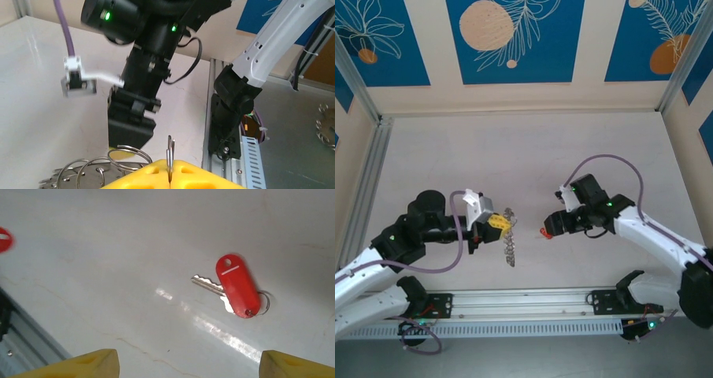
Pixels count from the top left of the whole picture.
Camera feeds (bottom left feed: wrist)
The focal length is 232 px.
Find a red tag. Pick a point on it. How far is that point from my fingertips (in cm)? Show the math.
Where the fingertips would meet: pixel (189, 360), depth ~ 9.4 cm
Red tag: pixel (237, 286), depth ~ 16.8 cm
Ahead = object depth - fingertip depth = 16.8 - 9.4 = 7.4 cm
Right of the fingertips ~ 3.6 cm
Down from the fingertips ~ -2.7 cm
Total distance = sqrt(ahead**2 + right**2 + down**2) = sqrt(7.4**2 + 3.6**2 + (-2.7)**2) = 8.7 cm
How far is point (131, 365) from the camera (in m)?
0.231
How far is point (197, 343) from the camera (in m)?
0.194
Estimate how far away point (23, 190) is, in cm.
30.4
